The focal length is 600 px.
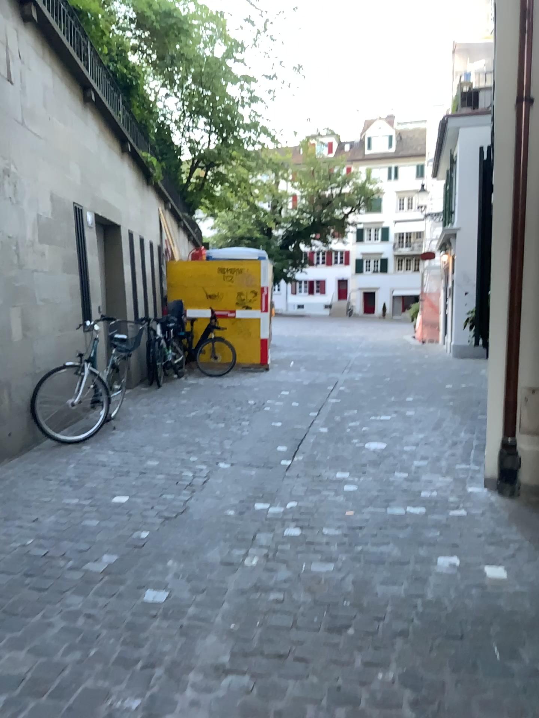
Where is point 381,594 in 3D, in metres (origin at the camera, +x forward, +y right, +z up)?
(2.60, 0.49, -1.06)

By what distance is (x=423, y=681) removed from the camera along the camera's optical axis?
200 cm

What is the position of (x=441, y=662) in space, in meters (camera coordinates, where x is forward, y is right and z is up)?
(2.11, 0.61, -1.10)

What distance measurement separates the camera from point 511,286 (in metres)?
3.66

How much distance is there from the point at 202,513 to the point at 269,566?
0.83 metres

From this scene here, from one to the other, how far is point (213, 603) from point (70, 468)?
2270 millimetres

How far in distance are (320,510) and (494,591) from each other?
1.28m

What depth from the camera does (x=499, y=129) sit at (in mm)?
3795

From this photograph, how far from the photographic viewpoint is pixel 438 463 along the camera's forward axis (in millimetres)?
4621

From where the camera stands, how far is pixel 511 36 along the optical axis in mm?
3732

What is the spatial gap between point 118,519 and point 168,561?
642mm

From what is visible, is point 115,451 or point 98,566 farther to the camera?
point 115,451

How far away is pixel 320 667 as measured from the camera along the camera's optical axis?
2088 mm

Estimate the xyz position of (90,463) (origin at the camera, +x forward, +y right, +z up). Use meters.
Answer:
(4.61, -1.38, -0.86)

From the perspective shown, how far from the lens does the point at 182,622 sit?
2.37m

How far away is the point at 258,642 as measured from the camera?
7.37 ft

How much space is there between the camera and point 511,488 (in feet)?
12.5

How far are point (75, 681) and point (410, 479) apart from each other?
9.21 ft

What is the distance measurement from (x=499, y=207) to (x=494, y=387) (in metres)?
1.14
